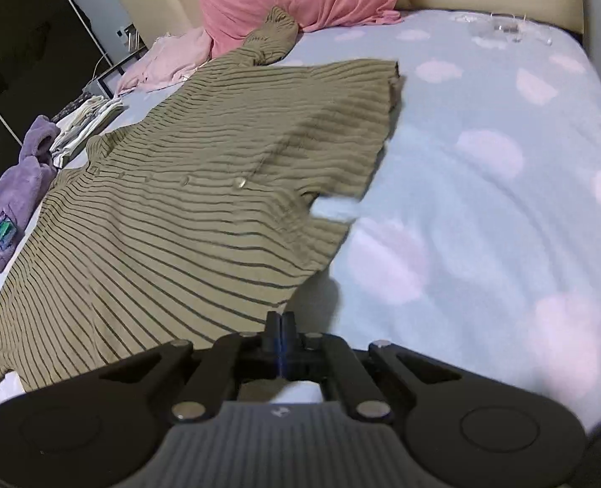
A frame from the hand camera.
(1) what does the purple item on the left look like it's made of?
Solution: Soft, fleecy fabric
(2) What is the direct line distance between the bed sheet near [497, 214] and the purple fleece garment near [19, 189]? Answer in cm. No need to be exact. Reply in plain English.
Solution: It comes to 103 cm.
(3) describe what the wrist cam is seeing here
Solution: A black gripper is over a bed with a striped olive-tan garment spread out on it, with pink fabric, a purple fleecy item and some folded cloth further back.
(4) What's the camera depth reading for the purple fleece garment near [19, 189]? Answer in cm. No need to be exact. Reply in plain English.
Solution: Close to 61 cm.
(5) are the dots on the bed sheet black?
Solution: No, they're pale pink.
